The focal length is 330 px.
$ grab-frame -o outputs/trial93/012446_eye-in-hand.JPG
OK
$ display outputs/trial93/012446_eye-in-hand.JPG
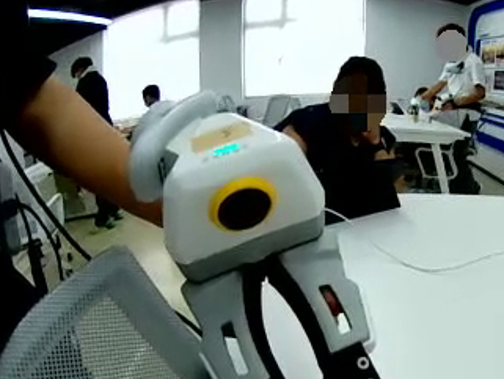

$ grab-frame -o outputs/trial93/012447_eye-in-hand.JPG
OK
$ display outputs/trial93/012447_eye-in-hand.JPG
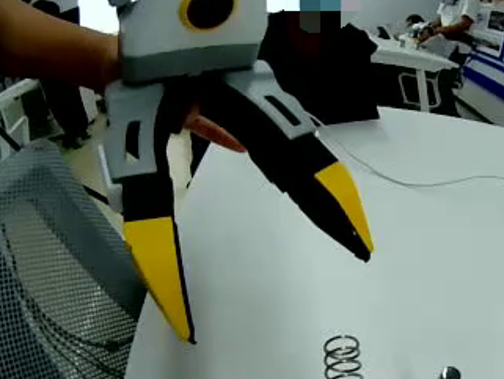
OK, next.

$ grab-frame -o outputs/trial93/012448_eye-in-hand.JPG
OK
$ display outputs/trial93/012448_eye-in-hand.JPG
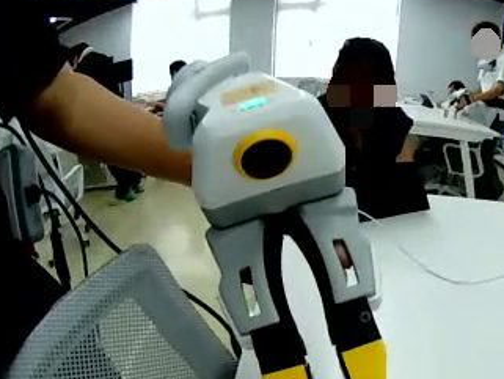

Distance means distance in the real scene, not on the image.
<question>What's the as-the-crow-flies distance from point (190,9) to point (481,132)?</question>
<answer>That's roughly 428cm.</answer>
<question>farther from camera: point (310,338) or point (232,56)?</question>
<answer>Point (310,338) is more distant.</answer>
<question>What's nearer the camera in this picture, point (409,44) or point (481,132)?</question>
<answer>Point (481,132) is closest.</answer>
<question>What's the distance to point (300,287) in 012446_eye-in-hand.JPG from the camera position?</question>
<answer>15cm or so.</answer>
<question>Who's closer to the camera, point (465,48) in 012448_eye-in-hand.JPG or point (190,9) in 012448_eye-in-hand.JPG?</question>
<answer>It's point (465,48) in 012448_eye-in-hand.JPG.</answer>
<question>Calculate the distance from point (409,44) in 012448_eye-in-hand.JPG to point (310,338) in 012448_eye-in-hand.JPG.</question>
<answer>About 457cm apart.</answer>
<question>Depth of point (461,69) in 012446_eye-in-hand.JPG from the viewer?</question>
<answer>221cm from the camera.</answer>
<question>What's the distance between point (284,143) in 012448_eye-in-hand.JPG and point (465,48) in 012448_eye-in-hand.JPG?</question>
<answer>It's about 489cm.</answer>
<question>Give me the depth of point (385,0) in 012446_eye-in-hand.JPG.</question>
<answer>Point (385,0) in 012446_eye-in-hand.JPG sits about 388cm away.</answer>
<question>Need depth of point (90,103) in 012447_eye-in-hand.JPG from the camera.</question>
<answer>Somewhere near 330cm.</answer>
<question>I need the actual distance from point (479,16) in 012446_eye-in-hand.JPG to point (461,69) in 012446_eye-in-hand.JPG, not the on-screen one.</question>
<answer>approx 218cm</answer>
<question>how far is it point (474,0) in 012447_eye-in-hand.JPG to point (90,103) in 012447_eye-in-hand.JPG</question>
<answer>Straight line: 372cm.</answer>
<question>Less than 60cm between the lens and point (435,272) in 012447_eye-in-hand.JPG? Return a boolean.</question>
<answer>true</answer>
